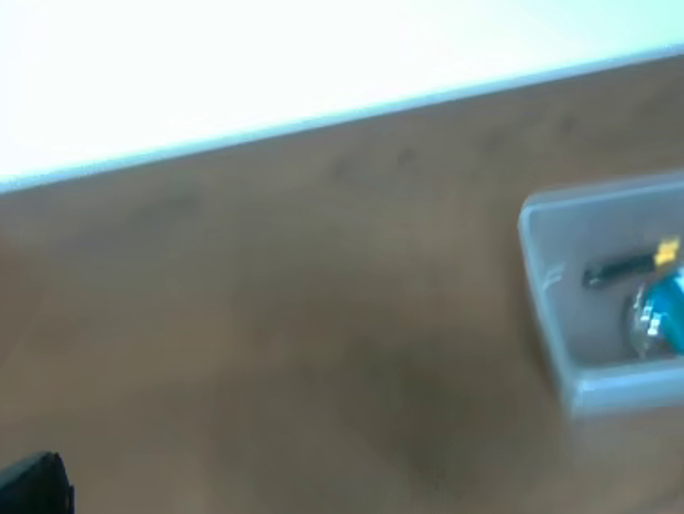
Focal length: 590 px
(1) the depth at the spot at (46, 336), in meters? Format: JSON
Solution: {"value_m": 0.688}
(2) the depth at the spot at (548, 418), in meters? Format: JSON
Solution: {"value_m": 0.512}
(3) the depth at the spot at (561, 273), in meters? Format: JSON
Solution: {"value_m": 0.592}
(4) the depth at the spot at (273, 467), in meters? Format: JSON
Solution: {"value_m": 0.543}
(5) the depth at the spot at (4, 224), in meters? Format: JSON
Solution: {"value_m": 0.810}
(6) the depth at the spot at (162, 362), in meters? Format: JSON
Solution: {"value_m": 0.636}
